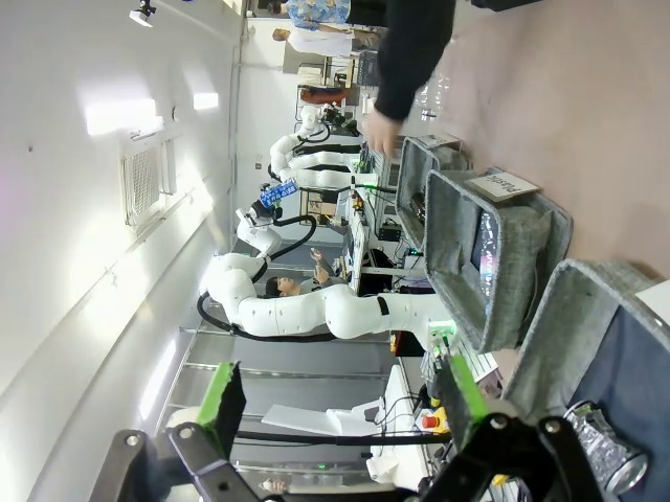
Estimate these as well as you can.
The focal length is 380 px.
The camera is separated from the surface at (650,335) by 0.27 meters.
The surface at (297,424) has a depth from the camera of 1.39 meters.
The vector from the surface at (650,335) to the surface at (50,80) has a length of 2.53 meters.
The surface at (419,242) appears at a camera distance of 0.87 meters.
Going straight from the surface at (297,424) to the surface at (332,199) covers 2.31 meters.
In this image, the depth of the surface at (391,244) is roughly 2.75 meters.
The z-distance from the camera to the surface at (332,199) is 3.37 meters.
